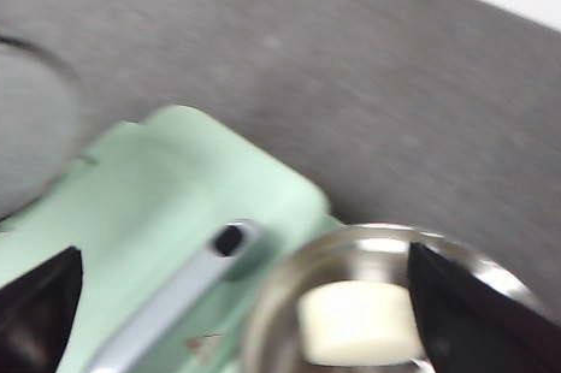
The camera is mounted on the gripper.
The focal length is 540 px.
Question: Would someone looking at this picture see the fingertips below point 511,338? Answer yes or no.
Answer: no

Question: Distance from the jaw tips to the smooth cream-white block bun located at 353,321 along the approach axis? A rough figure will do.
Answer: 5 inches

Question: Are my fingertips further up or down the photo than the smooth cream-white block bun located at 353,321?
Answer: up

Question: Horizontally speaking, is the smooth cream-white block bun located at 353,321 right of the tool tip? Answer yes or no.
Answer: yes

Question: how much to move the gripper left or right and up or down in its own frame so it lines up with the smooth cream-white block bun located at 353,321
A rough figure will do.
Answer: right by 2 inches / down by 5 inches

